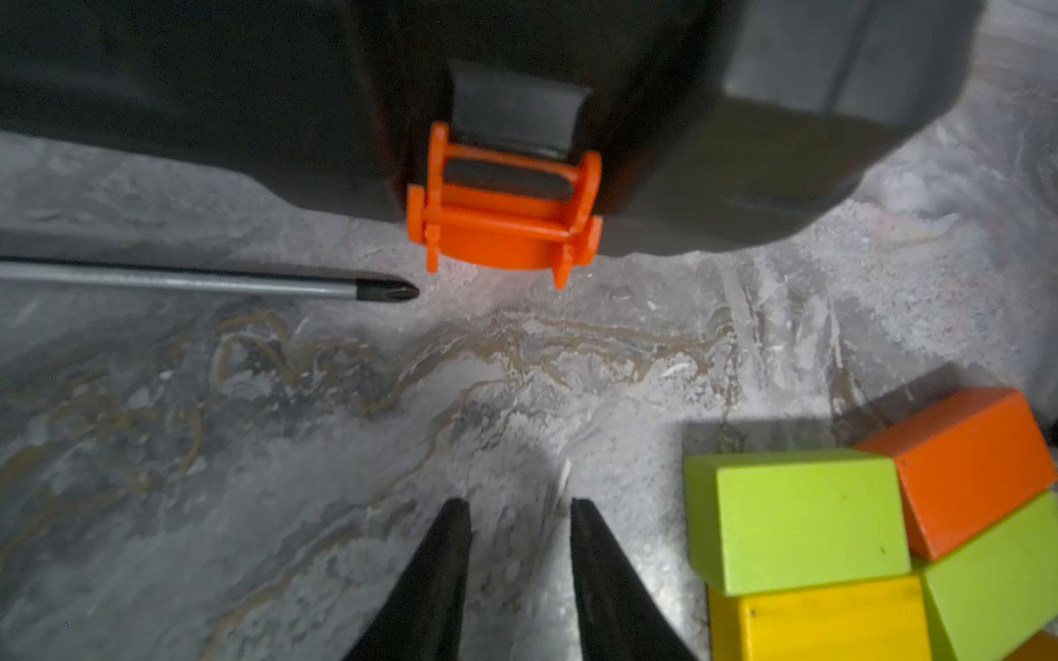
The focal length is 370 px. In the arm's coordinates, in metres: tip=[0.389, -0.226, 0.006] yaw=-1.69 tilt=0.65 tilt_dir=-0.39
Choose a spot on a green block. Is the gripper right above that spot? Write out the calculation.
Green block: at (795, 519)
Spot straight below the gripper: (521, 521)
Error right in the picture ~ 0.070 m
Error up in the picture ~ -0.001 m
Picture right, in the arm's axes = (cos(yaw), sin(yaw)) = (cos(-1.69), sin(-1.69)) = (-0.119, -0.993)
Picture up, in the arm's axes = (-sin(yaw), cos(yaw)) = (0.993, -0.119)
Move = error right * picture right + error up * picture up = 0.070 * (-0.119, -0.993) + (-0.001) * (0.993, -0.119) = (-0.009, -0.069) m
Goal = tip + move = (0.389, -0.226) + (-0.009, -0.069) = (0.380, -0.295) m
Distance to move = sqrt((-0.009)**2 + (-0.069)**2) = 0.070 m
Lined up (within 0.02 m)? 0.070 >= 0.02, so no
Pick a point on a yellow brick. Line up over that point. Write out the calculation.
Yellow brick: at (854, 621)
Spot straight below the gripper: (521, 521)
Error right in the picture ~ 0.087 m
Error up in the picture ~ -0.025 m
Picture right, in the arm's axes = (cos(yaw), sin(yaw)) = (cos(-1.69), sin(-1.69)) = (-0.119, -0.993)
Picture up, in the arm's axes = (-sin(yaw), cos(yaw)) = (0.993, -0.119)
Move = error right * picture right + error up * picture up = 0.087 * (-0.119, -0.993) + (-0.025) * (0.993, -0.119) = (-0.035, -0.083) m
Goal = tip + move = (0.389, -0.226) + (-0.035, -0.083) = (0.354, -0.309) m
Distance to move = sqrt((-0.035)**2 + (-0.083)**2) = 0.090 m
Lined up before the move (within 0.02 m)? 0.090 >= 0.02, so no
